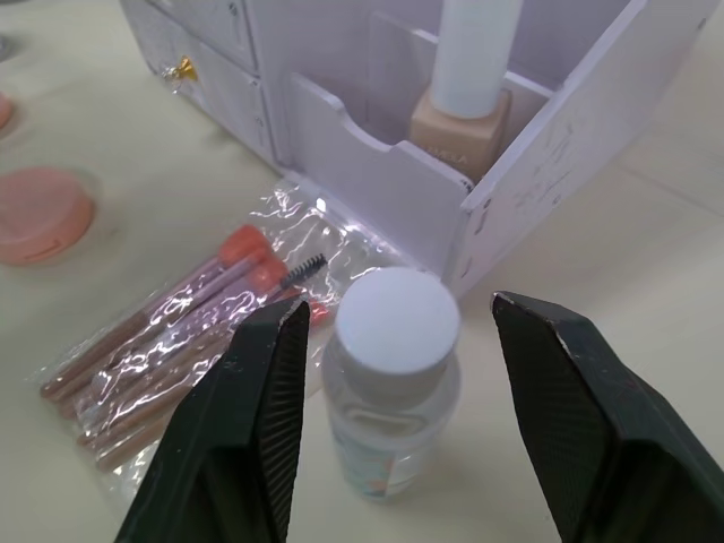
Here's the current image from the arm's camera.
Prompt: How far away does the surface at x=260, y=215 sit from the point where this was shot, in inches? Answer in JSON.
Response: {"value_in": 9.0}

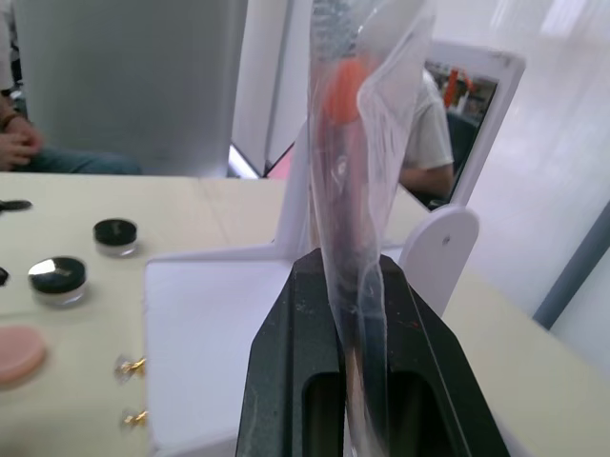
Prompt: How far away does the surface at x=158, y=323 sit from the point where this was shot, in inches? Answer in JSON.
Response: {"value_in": 9.4}

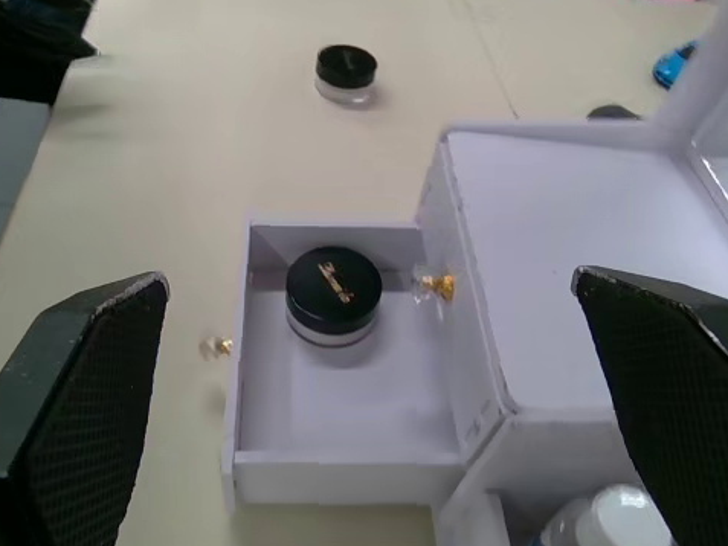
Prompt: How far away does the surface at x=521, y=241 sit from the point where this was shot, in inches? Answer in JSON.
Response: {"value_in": 10.2}

